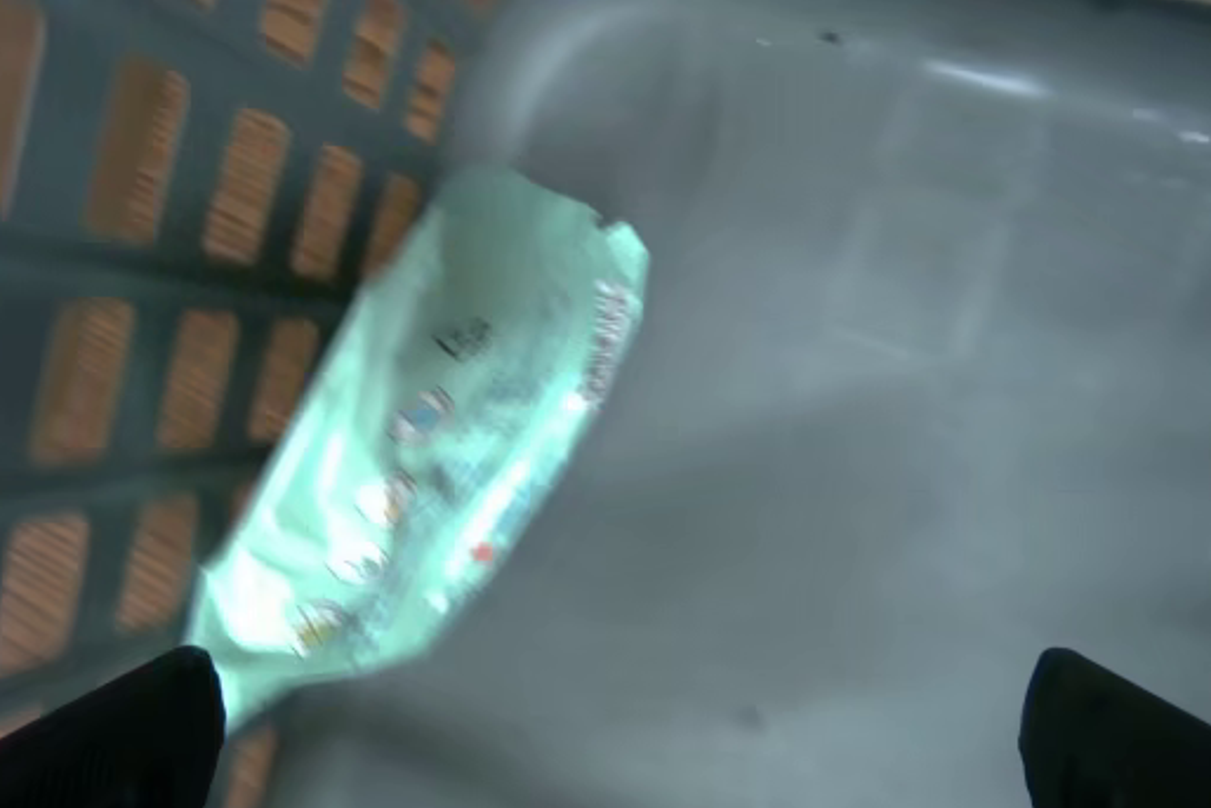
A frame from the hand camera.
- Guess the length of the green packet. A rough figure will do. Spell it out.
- thirteen centimetres
